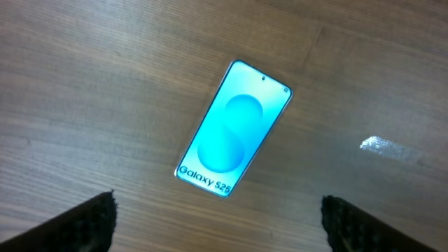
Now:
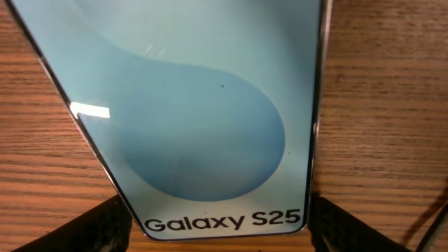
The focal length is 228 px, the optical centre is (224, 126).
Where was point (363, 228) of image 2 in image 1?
on the gripper
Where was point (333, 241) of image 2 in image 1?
on the gripper
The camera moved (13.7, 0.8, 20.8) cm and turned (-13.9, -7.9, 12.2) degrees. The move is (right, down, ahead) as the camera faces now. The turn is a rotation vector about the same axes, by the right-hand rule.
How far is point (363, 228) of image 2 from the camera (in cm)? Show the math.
In image 1: it moves with the camera, so can't triangulate
Estimated depth ~ 6.8 cm
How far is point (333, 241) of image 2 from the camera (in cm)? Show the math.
In image 1: it moves with the camera, so can't triangulate
Estimated depth ~ 8.1 cm
